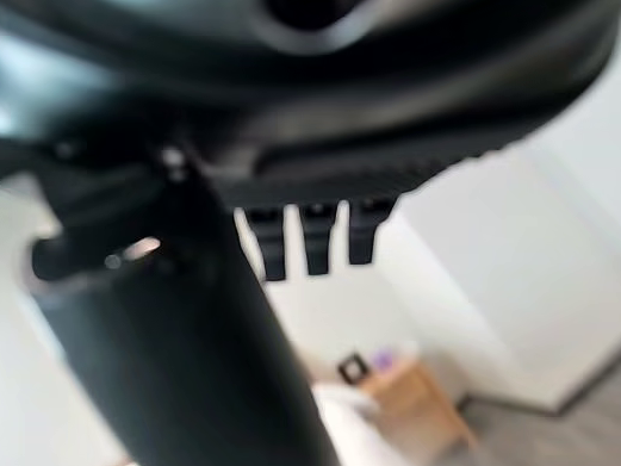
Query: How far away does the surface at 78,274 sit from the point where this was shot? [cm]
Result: 5.2 centimeters.
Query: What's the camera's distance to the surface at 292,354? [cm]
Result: 7.3 centimeters.
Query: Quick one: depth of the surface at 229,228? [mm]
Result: 67 millimeters.
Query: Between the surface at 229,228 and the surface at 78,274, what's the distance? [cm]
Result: 2.5 centimeters.
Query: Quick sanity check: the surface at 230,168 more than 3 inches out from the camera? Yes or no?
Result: No.
